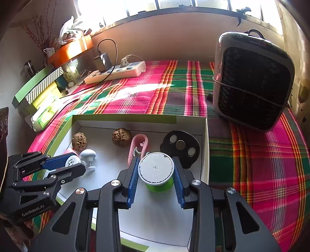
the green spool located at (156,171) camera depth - 0.102m
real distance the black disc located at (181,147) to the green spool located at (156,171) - 0.039m
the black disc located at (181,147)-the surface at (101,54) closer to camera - the black disc located at (181,147)
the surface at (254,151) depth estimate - 0.122m
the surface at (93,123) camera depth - 0.197m
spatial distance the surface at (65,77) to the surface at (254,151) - 0.771m
